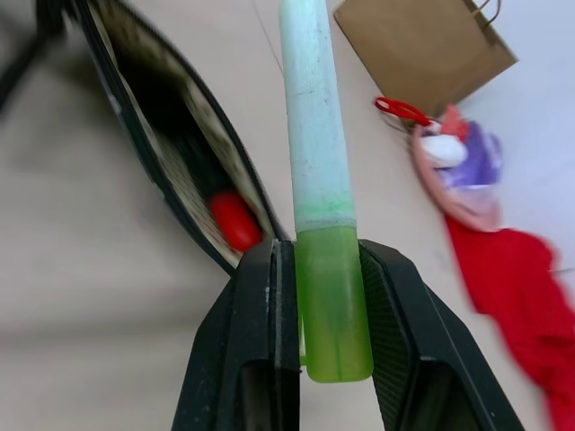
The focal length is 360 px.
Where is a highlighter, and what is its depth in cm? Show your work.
Location: (320, 206)
Opposite edges: (293, 193), (350, 187)
Apparent size = √((350 − 293)² + (193 − 187)²) = 57 px
True size ≈ 1.5 cm
Distance = focal length × true size ÷ apparent size = 360 × 1.5 ÷ 57 = 9.5 cm
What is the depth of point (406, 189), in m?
0.446
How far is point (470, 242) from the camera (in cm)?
46.4
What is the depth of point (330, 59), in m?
0.108
